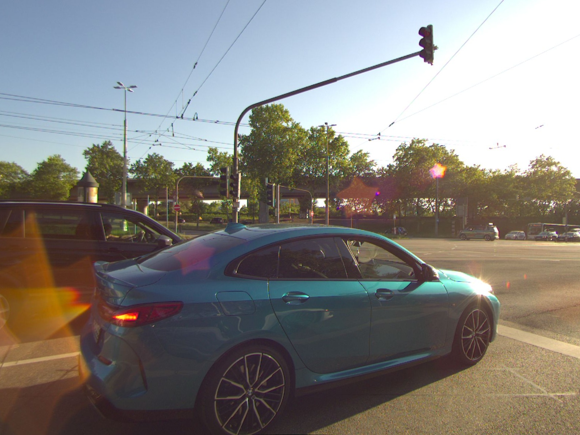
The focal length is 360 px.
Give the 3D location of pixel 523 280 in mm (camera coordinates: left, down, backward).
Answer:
(-6127, 1598, -9244)

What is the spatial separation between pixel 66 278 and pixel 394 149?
245 ft

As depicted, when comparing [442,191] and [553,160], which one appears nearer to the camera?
[442,191]

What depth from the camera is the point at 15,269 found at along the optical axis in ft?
14.5

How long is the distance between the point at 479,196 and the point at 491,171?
1103 cm

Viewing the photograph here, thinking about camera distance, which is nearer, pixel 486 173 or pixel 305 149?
pixel 305 149

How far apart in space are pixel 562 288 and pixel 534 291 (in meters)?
1.19

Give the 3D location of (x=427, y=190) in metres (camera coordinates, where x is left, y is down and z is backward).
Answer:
(-25.54, -4.83, -65.82)

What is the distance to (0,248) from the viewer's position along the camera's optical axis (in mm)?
4274

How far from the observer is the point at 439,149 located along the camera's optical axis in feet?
221

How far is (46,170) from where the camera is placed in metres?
74.6

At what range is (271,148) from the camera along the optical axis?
47.6 meters

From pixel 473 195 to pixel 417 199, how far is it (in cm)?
987

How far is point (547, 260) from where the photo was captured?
1461cm

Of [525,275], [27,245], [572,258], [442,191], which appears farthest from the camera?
[442,191]

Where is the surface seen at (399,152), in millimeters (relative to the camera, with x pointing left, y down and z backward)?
(-22844, -12966, -74071)

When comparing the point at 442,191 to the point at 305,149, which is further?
the point at 442,191

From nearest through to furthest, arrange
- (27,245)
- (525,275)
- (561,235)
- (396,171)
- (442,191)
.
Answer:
(27,245)
(525,275)
(561,235)
(442,191)
(396,171)

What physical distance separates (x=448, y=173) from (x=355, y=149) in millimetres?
20257

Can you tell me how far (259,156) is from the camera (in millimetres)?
48390

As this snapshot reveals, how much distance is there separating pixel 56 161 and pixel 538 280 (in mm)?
85285

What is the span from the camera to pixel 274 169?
51.6 meters

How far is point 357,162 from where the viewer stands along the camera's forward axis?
7607cm
